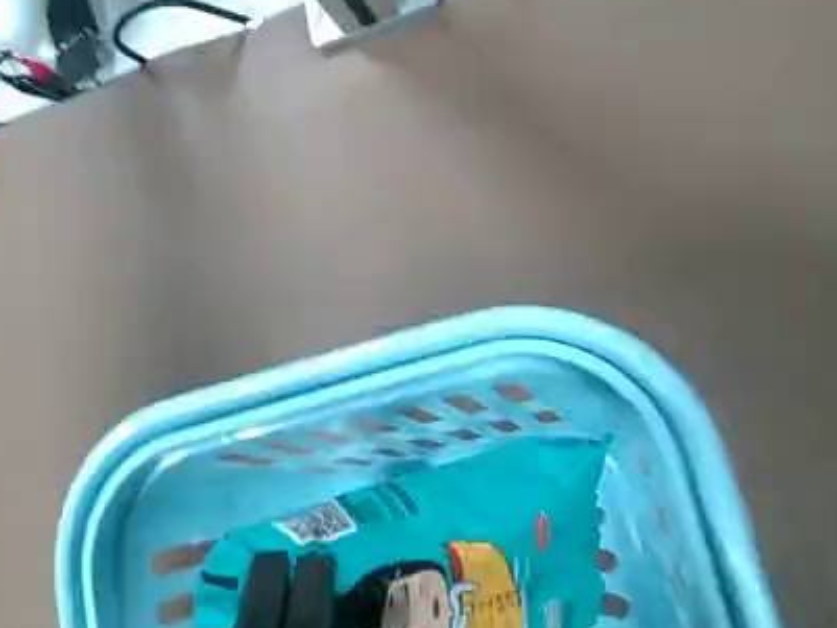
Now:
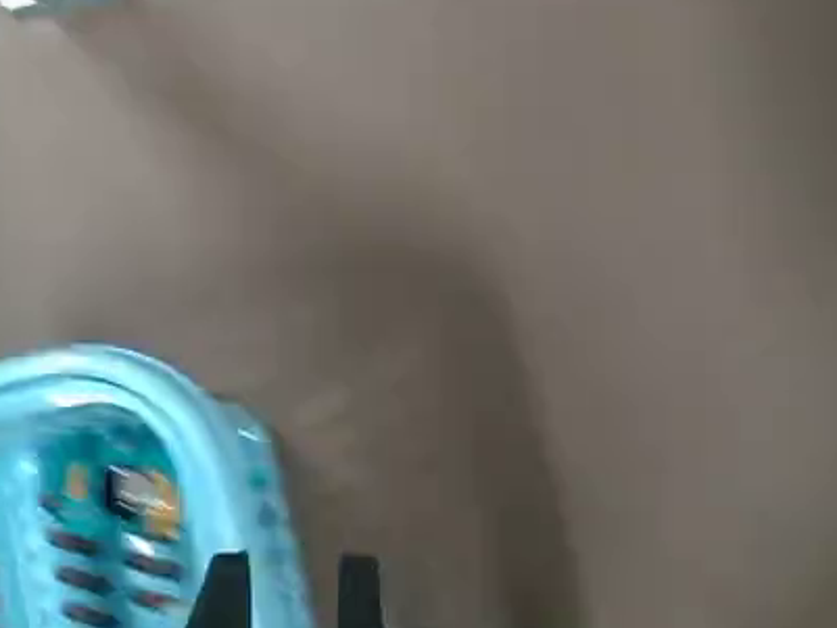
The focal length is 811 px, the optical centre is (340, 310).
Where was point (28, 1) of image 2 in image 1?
[338, 34]
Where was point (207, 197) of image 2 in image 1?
[534, 206]
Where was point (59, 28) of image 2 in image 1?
[369, 58]
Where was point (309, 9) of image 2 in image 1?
[636, 7]
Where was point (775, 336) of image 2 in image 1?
out of view
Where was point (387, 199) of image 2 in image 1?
[744, 191]
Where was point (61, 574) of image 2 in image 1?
hidden
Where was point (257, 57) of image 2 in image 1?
[581, 61]
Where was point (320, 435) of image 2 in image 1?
hidden
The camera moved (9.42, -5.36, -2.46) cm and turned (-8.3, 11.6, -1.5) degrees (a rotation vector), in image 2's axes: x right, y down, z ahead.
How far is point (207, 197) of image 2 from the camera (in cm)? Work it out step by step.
In image 1: (534, 206)
Lens distortion: small
Corrected for the turn = (534, 206) rotated by (8.3, -11.6, 1.5) degrees = (373, 91)
Parallax in x = 373 - 207 = 166 px
Pixels from centre = 373 - 340 = 33 px
Depth = (focal length * move right - pixels from centre * move ahead) / parallax = (811 * 9.42 - 33 * (-2.46)) / 166 = (7639.62 - (-81.18)) / 166 = 7720.8 / 166 = 46.5 cm
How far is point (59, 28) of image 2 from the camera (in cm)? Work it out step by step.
In image 1: (369, 58)
Lens distortion: small
Corrected for the turn = (369, 58) rotated by (8.3, -11.6, 1.5) degrees = (209, -84)
Parallax in x = 209 - 59 = 150 px
Pixels from centre = 209 - 340 = -131 px
Depth = (focal length * move right - pixels from centre * move ahead) / parallax = (811 * 9.42 - (-131) * (-2.46)) / 150 = (7639.62 - 322.26) / 150 = 7317.36 / 150 = 48.8 cm
